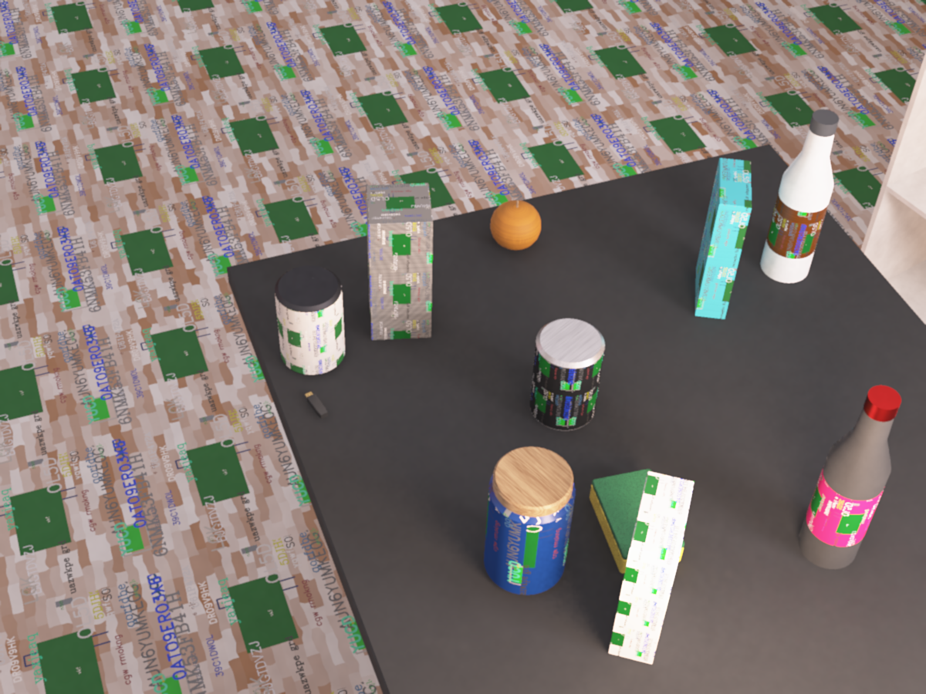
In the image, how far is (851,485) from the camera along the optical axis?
1.262 metres

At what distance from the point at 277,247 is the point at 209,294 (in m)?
0.179

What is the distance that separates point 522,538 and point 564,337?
10.31 inches

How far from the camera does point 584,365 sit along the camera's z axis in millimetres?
1399

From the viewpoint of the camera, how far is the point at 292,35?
3.106 m

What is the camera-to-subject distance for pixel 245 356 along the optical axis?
7.841 feet

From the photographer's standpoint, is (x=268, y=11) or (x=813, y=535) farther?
(x=268, y=11)

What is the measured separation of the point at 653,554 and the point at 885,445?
26.4 cm

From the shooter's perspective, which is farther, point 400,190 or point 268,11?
point 268,11

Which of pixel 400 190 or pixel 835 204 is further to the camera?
pixel 835 204

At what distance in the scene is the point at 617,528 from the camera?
1.347 meters

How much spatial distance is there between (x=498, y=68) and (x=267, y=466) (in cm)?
124.3

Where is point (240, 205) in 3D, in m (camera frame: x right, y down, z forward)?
(-0.449, -0.286, 2.678)

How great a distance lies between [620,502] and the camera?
1.371 m

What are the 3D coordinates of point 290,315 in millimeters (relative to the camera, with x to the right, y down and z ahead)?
(-189, -34, 1454)

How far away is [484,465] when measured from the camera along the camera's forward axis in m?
1.439

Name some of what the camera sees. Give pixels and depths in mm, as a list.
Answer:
- box (650, 566): 1166 mm

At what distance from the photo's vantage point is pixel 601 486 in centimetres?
138.4
